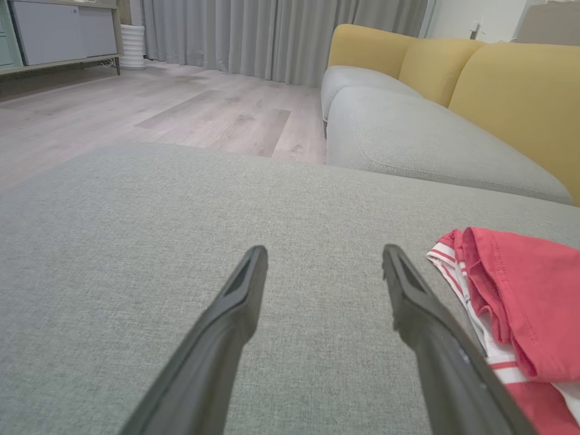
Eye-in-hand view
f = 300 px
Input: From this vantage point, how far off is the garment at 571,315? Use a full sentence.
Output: The garment at 571,315 appears at a camera distance of 0.17 m.
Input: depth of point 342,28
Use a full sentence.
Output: Seen from the camera, point 342,28 lies at a depth of 2.51 m.
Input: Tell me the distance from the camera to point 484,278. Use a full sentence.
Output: The camera is separated from point 484,278 by 0.21 m.
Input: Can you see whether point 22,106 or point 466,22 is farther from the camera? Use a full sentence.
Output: Depth comparison of point 22,106 and point 466,22: the farther is point 466,22.
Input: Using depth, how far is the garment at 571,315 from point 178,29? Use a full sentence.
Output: A string stretched from the garment at 571,315 to point 178,29 would measure 4.12 m.
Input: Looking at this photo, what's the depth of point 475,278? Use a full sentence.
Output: The scene depth at point 475,278 is 0.21 m.
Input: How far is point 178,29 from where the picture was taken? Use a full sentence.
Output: Judging by eye, point 178,29 is 3.41 m from the camera.
